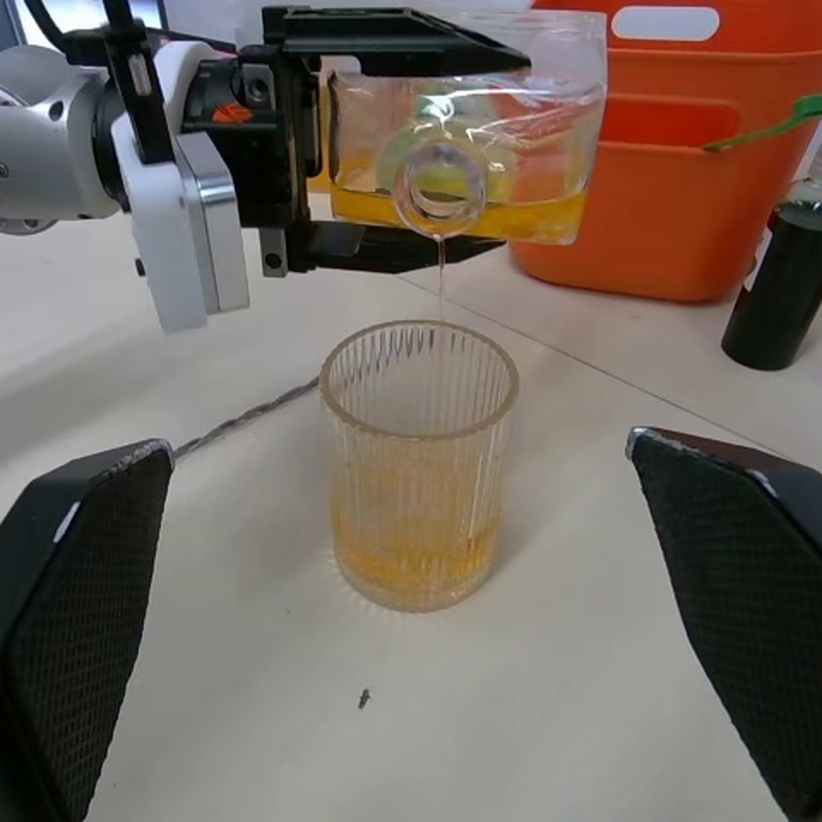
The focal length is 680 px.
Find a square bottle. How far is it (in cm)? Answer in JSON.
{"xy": [466, 127], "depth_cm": 21.1}
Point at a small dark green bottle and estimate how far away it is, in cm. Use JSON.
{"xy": [792, 274], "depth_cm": 33.2}
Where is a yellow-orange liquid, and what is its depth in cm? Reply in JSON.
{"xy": [531, 221], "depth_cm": 22.5}
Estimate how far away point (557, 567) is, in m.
0.276
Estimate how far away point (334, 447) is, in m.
0.233
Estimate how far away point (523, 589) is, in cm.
27.0
